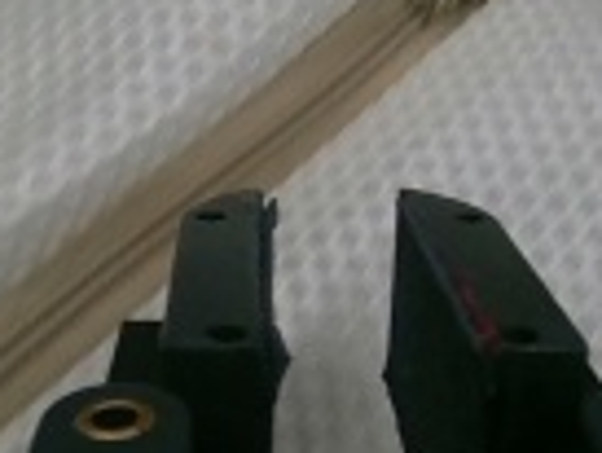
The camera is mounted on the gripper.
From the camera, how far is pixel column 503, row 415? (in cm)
It's about 7.4 centimetres away.

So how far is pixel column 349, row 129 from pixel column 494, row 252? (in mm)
That's roughly 67 millimetres.

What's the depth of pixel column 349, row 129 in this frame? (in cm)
It's about 15.5 centimetres away.

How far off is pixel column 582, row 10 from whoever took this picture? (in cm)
Looks like 17.1 centimetres.

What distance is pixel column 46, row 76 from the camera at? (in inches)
It's 5.8 inches away.

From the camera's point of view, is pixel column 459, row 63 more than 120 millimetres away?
yes

